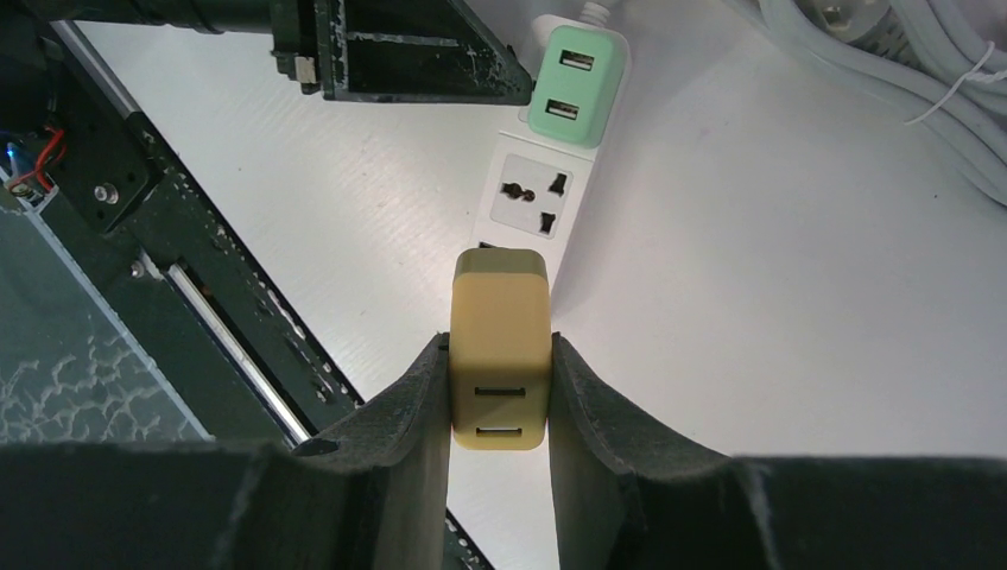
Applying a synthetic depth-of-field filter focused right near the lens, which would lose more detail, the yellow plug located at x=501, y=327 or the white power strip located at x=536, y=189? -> the white power strip
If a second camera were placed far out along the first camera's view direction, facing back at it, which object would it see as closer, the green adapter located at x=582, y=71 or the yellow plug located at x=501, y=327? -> the green adapter
